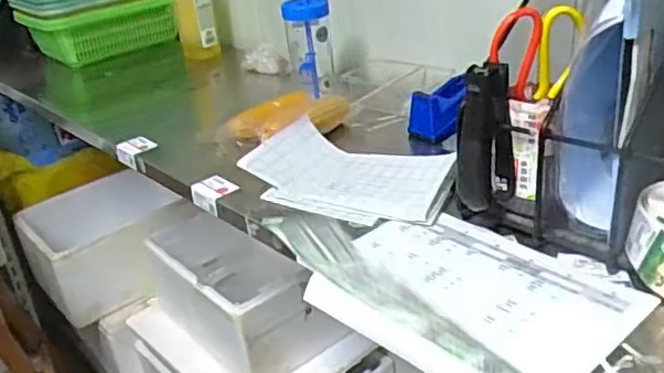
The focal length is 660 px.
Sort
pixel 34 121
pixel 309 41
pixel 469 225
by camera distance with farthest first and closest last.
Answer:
pixel 34 121
pixel 309 41
pixel 469 225

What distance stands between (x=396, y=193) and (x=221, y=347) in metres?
0.67

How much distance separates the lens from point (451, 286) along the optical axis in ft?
2.13

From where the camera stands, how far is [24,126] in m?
1.90

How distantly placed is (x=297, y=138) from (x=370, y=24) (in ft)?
1.09

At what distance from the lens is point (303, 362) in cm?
135.5

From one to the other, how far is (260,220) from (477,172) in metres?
0.28

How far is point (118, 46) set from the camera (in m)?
1.57

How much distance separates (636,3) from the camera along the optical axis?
0.54 metres

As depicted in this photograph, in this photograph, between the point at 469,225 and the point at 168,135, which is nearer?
the point at 469,225

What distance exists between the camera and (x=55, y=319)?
1904 millimetres

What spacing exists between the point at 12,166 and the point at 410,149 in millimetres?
1228

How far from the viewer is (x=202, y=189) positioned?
908mm

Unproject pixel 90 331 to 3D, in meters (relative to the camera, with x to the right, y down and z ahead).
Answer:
(-0.603, 0.363, 1.656)

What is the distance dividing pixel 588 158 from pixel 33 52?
1.60 metres

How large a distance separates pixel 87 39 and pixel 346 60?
2.113 feet

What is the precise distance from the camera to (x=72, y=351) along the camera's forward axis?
1.99 meters

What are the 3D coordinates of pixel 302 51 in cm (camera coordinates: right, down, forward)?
(-4.8, -22.3, 109.1)

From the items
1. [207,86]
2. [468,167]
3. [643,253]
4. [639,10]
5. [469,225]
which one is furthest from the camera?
[207,86]

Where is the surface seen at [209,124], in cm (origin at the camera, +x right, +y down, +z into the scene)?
(-27.4, -13.9, 147.4)

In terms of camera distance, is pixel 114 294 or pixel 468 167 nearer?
pixel 468 167

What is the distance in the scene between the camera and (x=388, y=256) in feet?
2.34
